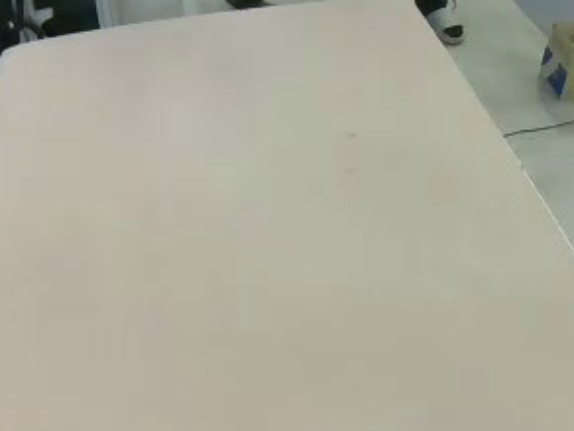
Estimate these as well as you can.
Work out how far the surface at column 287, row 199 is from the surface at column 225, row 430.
About 26.5 centimeters.
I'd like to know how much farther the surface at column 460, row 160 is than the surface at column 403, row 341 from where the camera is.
About 16.5 centimeters.
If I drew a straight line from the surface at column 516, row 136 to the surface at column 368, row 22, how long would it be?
About 139.9 centimeters.
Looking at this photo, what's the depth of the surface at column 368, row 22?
About 97.5 centimeters.
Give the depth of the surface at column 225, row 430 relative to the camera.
About 54.2 centimeters.
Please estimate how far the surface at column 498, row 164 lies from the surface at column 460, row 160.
About 4.2 centimeters.
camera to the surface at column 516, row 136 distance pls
About 222.4 centimeters.
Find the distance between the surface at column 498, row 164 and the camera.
About 75.8 centimeters.
